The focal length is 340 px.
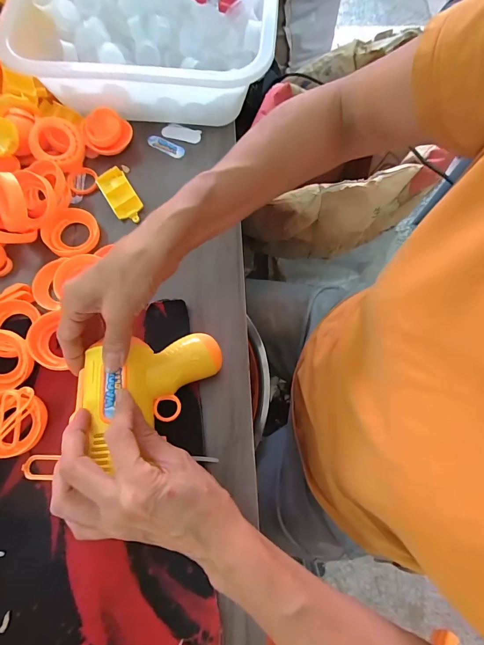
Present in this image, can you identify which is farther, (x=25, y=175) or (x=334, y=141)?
(x=25, y=175)

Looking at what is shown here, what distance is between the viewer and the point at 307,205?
18.85 inches

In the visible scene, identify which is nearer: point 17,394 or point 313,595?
point 313,595

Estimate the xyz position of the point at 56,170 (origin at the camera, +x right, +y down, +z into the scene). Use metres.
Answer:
(-0.207, -0.170, 0.376)

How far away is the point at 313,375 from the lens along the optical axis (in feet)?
1.235

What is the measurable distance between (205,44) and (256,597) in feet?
1.766

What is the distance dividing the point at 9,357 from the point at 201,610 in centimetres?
28.4

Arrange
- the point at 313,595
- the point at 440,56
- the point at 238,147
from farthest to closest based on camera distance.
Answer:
the point at 238,147, the point at 313,595, the point at 440,56

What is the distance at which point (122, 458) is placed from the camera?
0.722ft

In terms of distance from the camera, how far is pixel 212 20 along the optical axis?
396 mm

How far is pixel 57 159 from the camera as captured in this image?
382mm

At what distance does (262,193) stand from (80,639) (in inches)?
15.20

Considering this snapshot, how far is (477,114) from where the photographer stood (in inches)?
7.88

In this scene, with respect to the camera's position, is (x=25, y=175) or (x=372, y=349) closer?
(x=372, y=349)

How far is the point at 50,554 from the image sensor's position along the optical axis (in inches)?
11.12

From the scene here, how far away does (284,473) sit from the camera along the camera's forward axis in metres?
0.468

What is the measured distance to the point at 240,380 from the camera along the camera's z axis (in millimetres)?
335

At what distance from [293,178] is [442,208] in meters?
0.130

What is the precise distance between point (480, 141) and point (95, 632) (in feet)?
1.470

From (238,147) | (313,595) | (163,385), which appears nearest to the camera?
(313,595)

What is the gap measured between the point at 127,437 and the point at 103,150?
34.7 centimetres

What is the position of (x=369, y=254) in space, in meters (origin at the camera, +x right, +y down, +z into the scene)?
(0.278, -0.148, 0.731)

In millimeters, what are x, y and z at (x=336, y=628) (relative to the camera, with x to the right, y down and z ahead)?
(61, 198, 218)
